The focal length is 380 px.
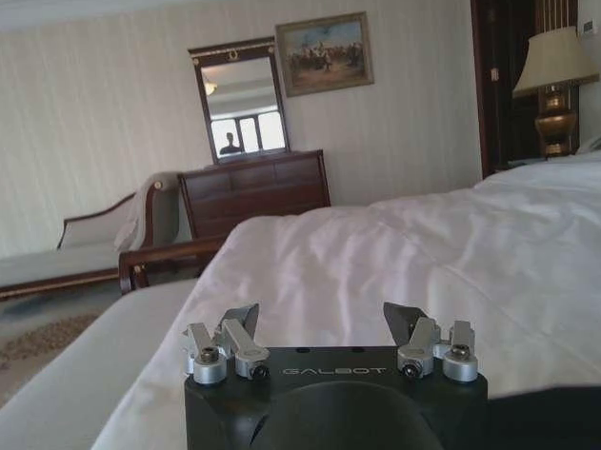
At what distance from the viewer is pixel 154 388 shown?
39.5cm

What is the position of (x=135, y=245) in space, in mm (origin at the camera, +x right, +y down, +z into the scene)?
(-1216, 155, 2771)

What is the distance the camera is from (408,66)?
3.403 meters

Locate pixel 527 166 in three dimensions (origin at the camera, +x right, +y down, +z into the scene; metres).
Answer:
(0.894, -0.229, 1.470)

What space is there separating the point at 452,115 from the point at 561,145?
4.443 ft

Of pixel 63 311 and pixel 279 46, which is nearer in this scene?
pixel 63 311

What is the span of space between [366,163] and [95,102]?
8.056ft

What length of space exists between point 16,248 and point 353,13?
3.685 m

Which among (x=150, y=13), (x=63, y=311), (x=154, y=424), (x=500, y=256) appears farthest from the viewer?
(x=150, y=13)

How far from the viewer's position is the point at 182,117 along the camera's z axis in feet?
10.925

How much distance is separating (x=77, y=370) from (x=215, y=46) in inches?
115.85

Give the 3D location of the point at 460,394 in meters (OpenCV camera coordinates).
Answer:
(0.055, 0.058, 0.127)

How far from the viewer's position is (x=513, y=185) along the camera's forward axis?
1366mm

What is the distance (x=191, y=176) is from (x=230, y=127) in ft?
2.176

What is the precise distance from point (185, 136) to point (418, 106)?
214.7 centimetres

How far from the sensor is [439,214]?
1.081 meters

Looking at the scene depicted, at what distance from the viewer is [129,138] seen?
3326mm

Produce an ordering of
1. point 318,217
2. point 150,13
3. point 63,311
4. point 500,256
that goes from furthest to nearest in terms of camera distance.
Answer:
1. point 150,13
2. point 63,311
3. point 318,217
4. point 500,256

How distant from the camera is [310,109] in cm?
340.9

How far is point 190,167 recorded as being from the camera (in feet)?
11.189

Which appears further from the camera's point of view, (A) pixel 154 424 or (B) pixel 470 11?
(B) pixel 470 11

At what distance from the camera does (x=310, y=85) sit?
3362 millimetres
